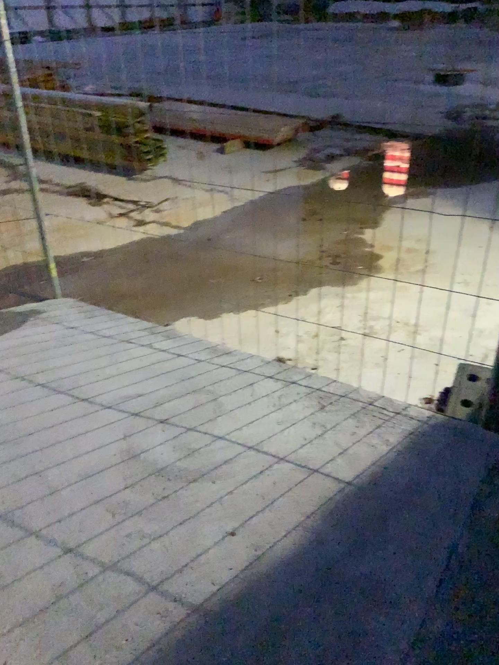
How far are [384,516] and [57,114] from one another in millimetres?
2422

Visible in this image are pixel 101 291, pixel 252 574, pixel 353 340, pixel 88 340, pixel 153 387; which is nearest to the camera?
pixel 252 574

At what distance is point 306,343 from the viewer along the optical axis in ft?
10.5

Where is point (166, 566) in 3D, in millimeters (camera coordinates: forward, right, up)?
(1655, -246, -723)

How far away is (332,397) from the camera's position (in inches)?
91.2

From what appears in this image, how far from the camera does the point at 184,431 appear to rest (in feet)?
7.19

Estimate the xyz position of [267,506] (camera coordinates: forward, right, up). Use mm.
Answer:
(1833, 64, -602)

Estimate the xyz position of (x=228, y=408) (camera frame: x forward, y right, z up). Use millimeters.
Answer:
(2305, -82, -345)

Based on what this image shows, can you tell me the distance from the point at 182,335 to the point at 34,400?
2.67ft

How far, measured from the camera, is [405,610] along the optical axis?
1487mm

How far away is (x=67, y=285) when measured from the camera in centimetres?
384

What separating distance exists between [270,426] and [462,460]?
716 mm

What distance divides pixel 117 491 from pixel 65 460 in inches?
11.5

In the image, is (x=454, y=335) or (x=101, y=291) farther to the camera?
(x=101, y=291)

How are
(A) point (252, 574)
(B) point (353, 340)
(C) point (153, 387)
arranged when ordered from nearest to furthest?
1. (A) point (252, 574)
2. (C) point (153, 387)
3. (B) point (353, 340)

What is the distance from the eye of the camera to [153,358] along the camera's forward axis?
2.67 m

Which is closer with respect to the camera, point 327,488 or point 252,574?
point 252,574

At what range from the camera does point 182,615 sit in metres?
1.52

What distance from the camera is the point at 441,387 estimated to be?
2785 mm

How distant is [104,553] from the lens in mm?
1712

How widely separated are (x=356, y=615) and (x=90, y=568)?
0.79 metres

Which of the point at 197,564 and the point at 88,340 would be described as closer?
the point at 197,564

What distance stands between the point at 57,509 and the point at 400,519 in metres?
1.14
